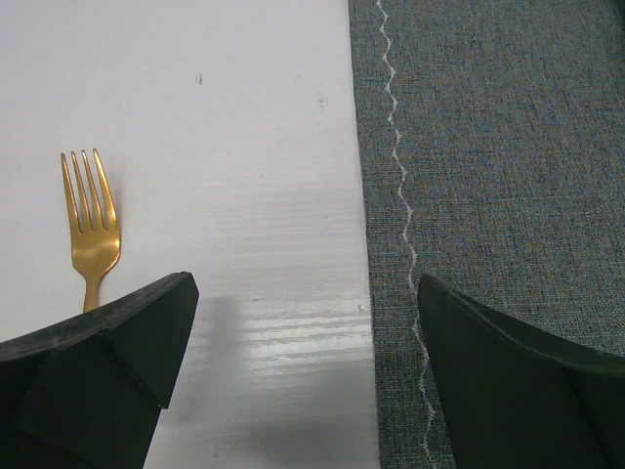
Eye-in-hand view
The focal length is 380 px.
- lateral correction for the gold fork: left
- remaining stroke from the jaw tips to the gold fork: 3.5 centimeters
